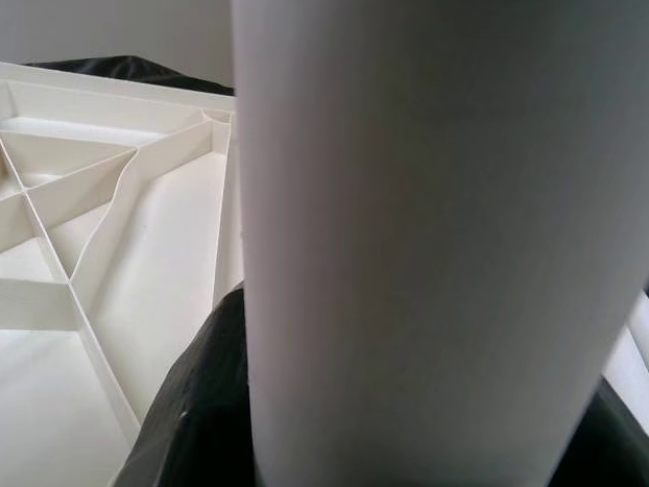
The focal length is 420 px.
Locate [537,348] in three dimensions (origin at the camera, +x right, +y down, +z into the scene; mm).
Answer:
(27, 14, 54)

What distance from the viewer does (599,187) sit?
47 mm

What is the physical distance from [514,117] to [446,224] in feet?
0.044

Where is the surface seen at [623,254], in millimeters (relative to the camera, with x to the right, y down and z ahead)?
(37, 1, 52)

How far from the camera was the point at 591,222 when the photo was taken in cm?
4.9

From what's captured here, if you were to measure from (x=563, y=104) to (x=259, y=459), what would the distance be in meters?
0.061

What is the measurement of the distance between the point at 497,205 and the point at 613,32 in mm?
20

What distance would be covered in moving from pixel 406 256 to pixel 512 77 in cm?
2.2

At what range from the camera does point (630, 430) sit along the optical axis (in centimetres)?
6.1

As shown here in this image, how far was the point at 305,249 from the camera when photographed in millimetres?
54

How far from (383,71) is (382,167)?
1.0 cm

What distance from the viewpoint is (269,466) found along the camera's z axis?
0.062m

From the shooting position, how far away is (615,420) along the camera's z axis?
62mm

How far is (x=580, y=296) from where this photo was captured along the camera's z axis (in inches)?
2.06

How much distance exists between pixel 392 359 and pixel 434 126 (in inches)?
1.17

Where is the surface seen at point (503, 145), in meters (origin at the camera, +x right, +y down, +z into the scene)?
(0.019, -0.011, 0.045)

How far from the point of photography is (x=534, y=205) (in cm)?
4.7

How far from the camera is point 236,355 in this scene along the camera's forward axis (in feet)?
0.206
